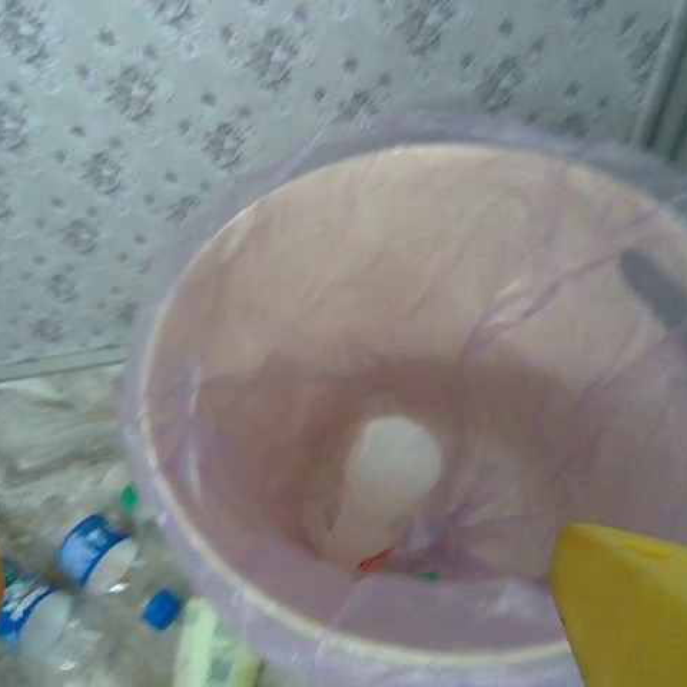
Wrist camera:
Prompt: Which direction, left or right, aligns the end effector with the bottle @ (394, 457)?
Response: Right!

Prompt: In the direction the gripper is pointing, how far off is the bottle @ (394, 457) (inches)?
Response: 7.8 inches.

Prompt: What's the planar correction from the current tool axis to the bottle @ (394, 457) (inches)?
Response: 2.8 inches to the right, 5.0 inches down.

